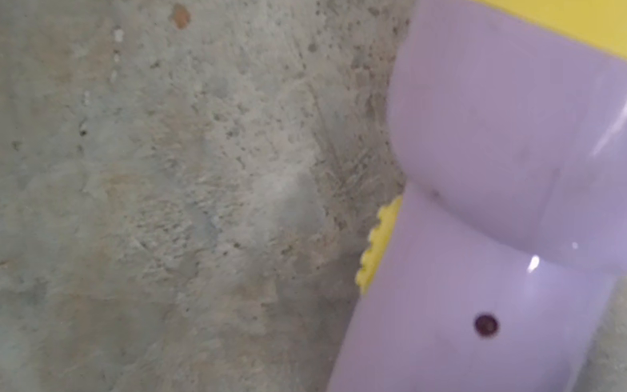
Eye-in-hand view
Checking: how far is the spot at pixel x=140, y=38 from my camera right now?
10.8 cm

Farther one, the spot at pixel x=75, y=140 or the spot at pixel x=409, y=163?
The spot at pixel x=75, y=140

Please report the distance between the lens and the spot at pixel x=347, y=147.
10.3 cm

